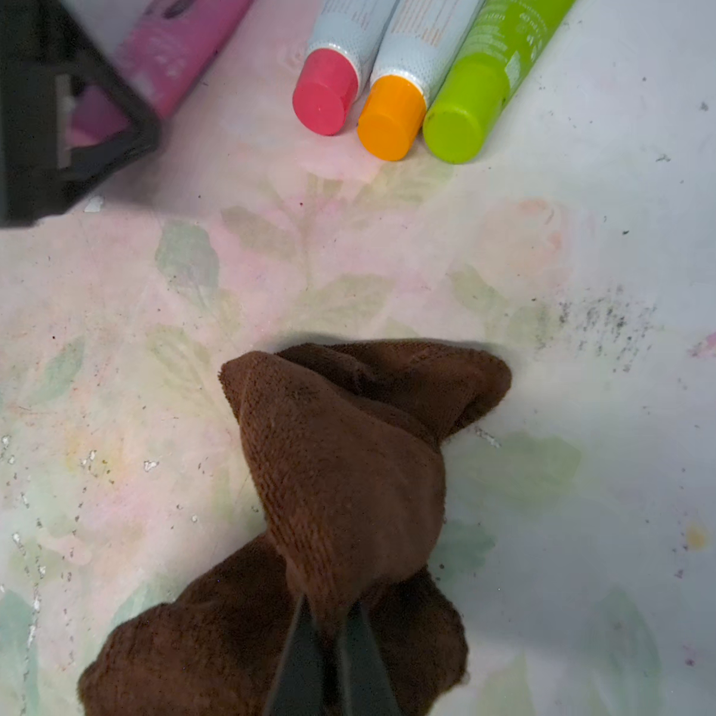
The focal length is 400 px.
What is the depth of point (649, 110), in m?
0.191
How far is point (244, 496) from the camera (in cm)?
17.8
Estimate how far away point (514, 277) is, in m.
0.183
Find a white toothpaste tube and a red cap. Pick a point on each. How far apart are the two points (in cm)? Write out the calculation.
White toothpaste tube: at (427, 31), depth ~ 18.5 cm
Red cap: at (327, 80), depth ~ 18.8 cm
Gap in the image plane ~ 5.0 cm
Depth gap = 18.8 - 18.5 = 0.3 cm
Distance = sqrt(gap in the image plane**2 + depth gap**2) = sqrt(5.0**2 + 0.3**2) = 5.0 cm
